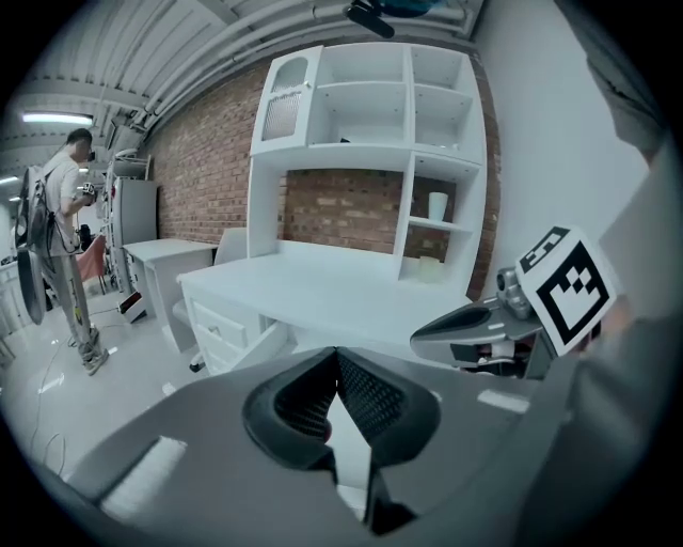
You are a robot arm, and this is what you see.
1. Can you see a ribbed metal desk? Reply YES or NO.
NO
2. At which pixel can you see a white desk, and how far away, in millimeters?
(319, 287), 488 millimetres
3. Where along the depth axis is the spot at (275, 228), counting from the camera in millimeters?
around 917 millimetres
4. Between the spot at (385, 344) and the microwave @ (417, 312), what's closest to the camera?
no microwave visible
